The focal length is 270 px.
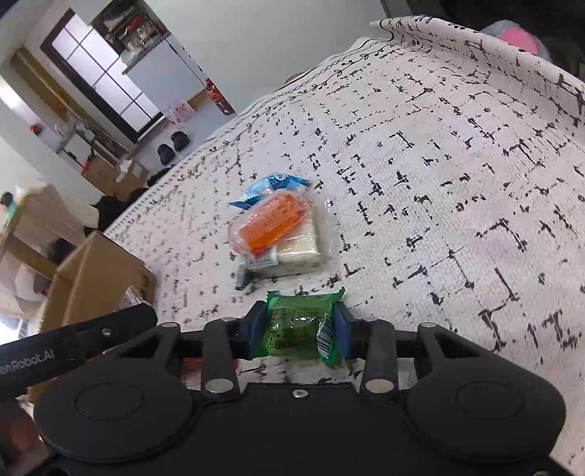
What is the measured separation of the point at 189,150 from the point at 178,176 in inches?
57.60

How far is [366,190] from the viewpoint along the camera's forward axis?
0.20 metres

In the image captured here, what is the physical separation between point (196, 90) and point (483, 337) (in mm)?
2693

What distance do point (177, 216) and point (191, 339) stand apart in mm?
298

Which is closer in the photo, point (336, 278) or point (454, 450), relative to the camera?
point (454, 450)

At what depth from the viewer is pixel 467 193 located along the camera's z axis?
154mm

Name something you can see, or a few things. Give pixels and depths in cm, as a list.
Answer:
- box (99, 278): 22.1 cm
- green snack packet (296, 331): 12.3 cm
- orange-and-white packet (272, 222): 18.6 cm

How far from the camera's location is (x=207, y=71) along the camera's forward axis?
3.558 ft

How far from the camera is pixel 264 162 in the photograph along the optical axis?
11.38 inches

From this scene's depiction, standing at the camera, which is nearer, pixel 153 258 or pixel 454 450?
pixel 454 450

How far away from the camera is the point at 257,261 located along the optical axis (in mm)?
193

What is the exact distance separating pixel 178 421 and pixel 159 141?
2.76 m

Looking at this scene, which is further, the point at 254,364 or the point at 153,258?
the point at 153,258

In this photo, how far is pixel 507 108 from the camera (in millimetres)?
159

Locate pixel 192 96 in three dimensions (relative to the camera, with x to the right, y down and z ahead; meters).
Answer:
(-1.007, -1.353, 2.162)

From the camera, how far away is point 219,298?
0.750ft

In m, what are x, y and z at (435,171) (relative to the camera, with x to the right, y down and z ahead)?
(0.096, -0.050, 0.173)

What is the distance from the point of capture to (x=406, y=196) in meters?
0.18
